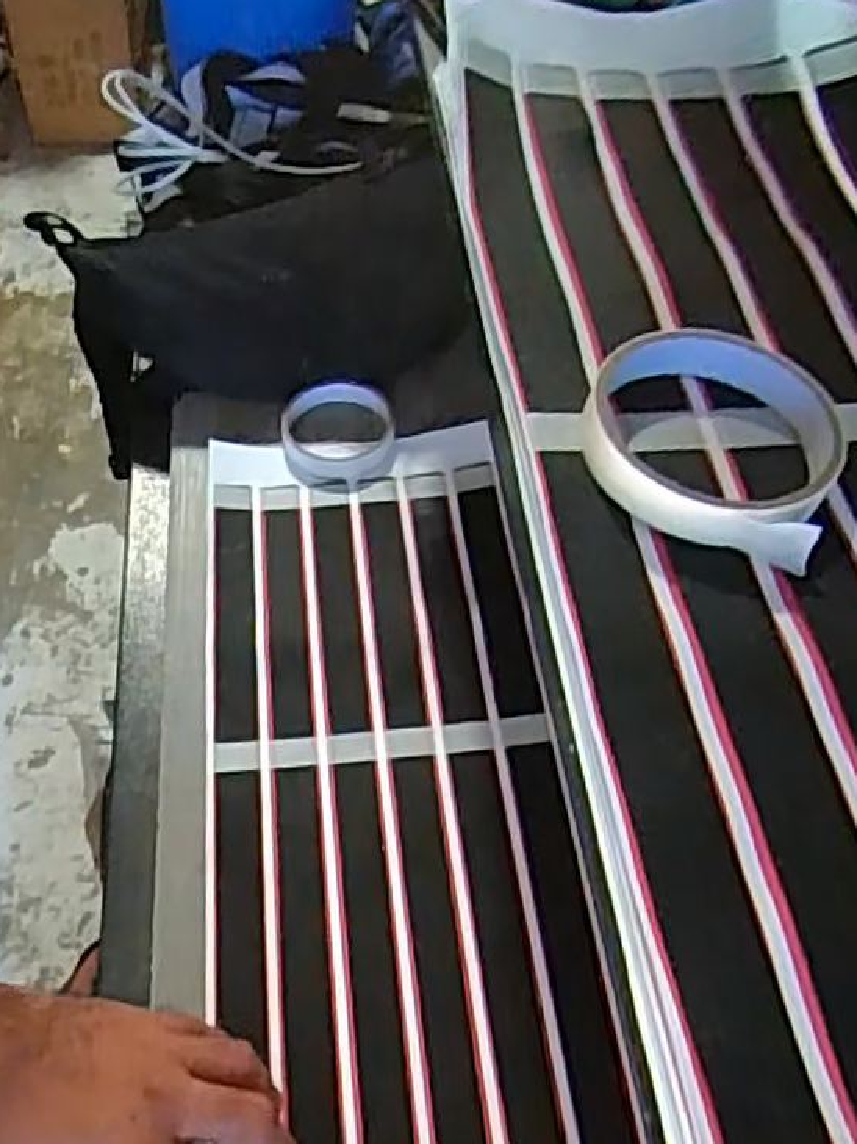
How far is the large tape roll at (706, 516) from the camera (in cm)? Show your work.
Edges: (587, 396), (838, 479)
Actual size ≈ 9.2 cm
Size in pixels = √((838 − 587)² + (479 − 396)²) = 264 px
Focal length ≈ 1050 px
Distance from the camera = focal length × actual size / size in pixels = 1050 × 9.2 / 264 = 36.6 cm
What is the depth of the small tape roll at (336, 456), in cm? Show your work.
Edges: (279, 435), (396, 435)
Actual size ≈ 8.8 cm
Size in pixels = 396 − 279 = 117 px
Distance from the camera = focal length × actual size / size in pixels = 1050 × 8.8 / 117 = 79.0 cm
